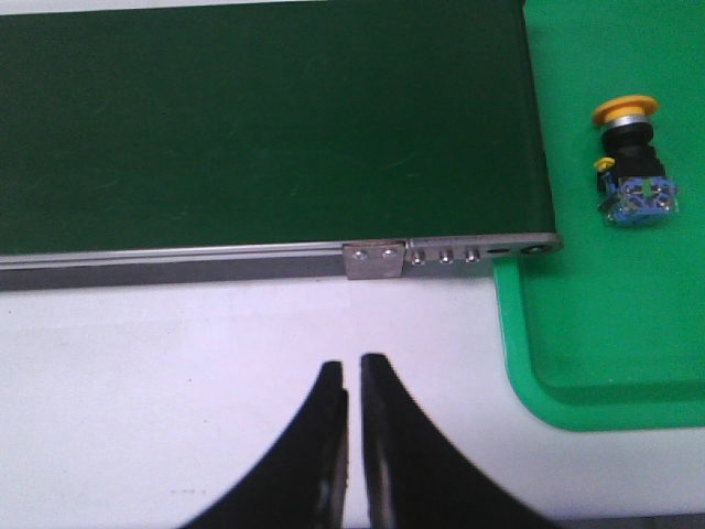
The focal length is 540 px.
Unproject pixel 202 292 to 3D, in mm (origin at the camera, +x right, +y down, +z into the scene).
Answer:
(-97, 25, 337)

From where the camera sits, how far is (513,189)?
0.288 metres

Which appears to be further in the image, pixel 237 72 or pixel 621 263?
pixel 621 263

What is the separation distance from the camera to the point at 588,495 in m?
0.292

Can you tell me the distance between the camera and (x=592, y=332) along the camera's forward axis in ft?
1.058

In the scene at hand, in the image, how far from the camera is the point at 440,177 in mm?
292

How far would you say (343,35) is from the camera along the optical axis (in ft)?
1.039

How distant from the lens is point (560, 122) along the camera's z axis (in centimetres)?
36.5

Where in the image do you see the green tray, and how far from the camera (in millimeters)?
(572, 363), 318 millimeters

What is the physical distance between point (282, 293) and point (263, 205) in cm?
6.9

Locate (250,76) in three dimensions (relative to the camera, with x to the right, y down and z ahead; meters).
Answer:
(-0.061, -0.101, 0.309)

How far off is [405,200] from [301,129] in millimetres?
71

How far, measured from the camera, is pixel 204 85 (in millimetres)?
307

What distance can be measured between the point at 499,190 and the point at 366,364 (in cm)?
20.1

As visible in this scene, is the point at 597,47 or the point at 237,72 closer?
the point at 237,72

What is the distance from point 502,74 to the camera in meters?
0.310

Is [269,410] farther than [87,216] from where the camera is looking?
Yes

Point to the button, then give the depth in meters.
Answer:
[632, 161], 0.324 meters

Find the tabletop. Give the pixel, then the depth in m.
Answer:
[165, 363], 0.325 m

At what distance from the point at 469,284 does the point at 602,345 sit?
0.273 feet
